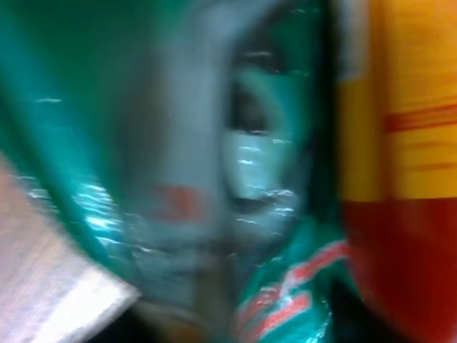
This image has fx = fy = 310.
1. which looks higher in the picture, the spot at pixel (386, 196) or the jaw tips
The spot at pixel (386, 196)
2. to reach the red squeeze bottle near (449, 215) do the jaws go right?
Yes
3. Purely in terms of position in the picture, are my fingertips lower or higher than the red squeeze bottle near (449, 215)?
Lower
